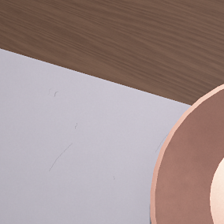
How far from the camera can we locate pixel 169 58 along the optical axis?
248mm

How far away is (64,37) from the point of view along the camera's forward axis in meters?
0.288

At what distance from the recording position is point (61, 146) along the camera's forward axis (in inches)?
9.76

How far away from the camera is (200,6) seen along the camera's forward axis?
25.5cm

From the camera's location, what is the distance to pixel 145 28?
0.265 m

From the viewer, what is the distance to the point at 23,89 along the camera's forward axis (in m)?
0.278

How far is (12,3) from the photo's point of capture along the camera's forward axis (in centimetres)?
32.2
